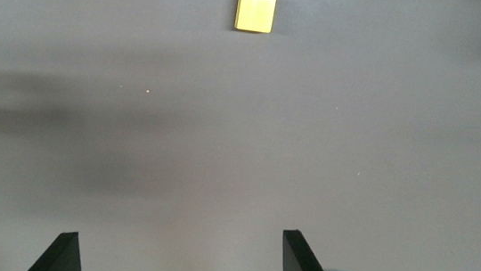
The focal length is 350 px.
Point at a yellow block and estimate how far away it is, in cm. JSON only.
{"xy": [254, 14], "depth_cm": 48.7}
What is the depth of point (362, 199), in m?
0.611
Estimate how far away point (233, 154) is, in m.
0.594
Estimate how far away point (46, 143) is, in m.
0.596
